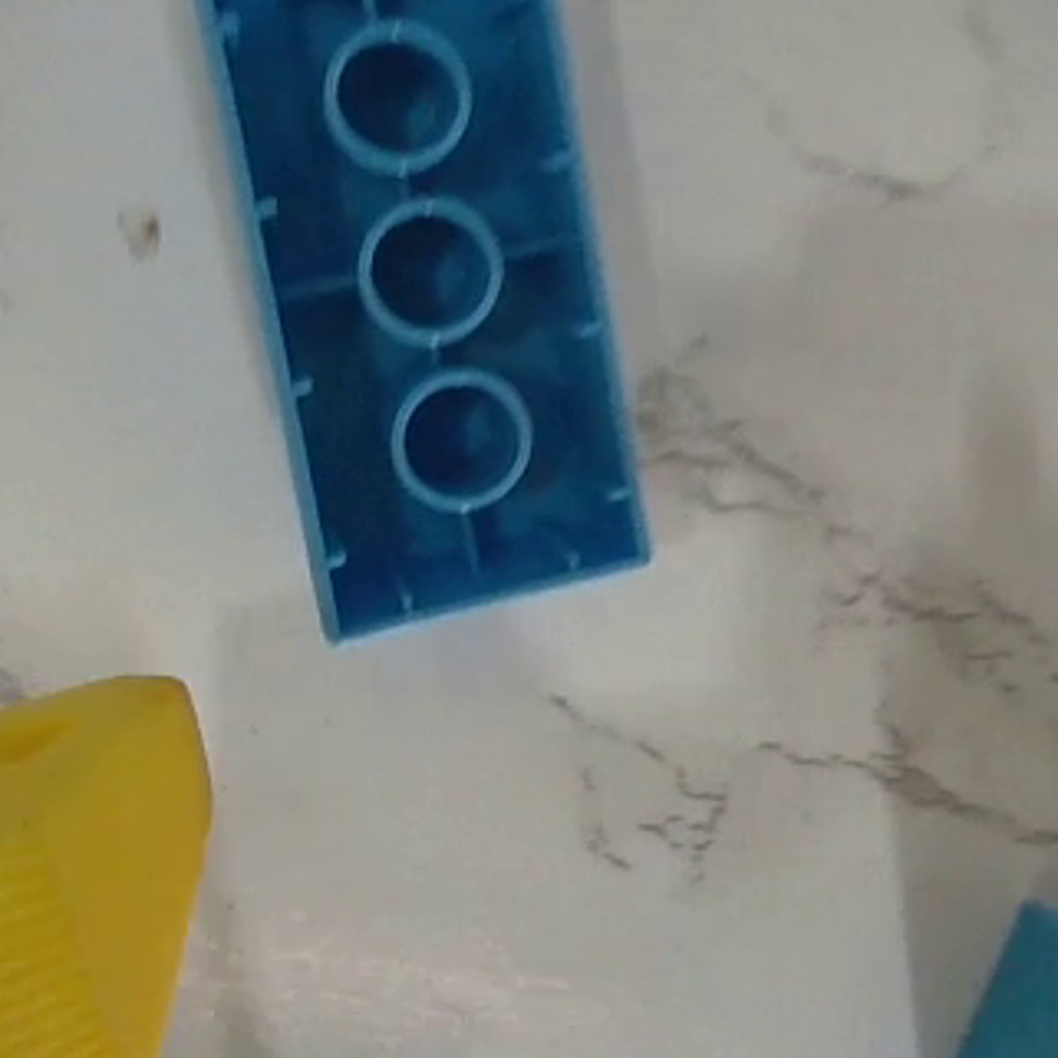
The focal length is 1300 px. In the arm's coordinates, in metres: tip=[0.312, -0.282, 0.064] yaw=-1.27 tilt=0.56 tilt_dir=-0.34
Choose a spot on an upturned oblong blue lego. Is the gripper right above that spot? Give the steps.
Upturned oblong blue lego: pixel (423, 271)
Going straight down, the gripper lands at: (483, 582)
Error right in the image ≈ -0.010 m
Error up in the image ≈ 0.036 m
Image right, in the arm's axes = (cos(yaw), sin(yaw)) = (cos(-1.27), sin(-1.27)) = (0.296, -0.955)
Image up, in the arm's axes = (-sin(yaw), cos(yaw)) = (0.955, 0.296)
Move = error right · image right + error up · image up = -0.010 · (0.296, -0.955) + 0.036 · (0.955, 0.296) = (0.031, 0.020) m
New position = tip + move = (0.312, -0.282) + (0.031, 0.020) = (0.343, -0.262) m
Distance to move = √(0.031² + 0.020²) = 0.037 m
Lined up (within 0.02 m)? 0.037 ≥ 0.02, so no
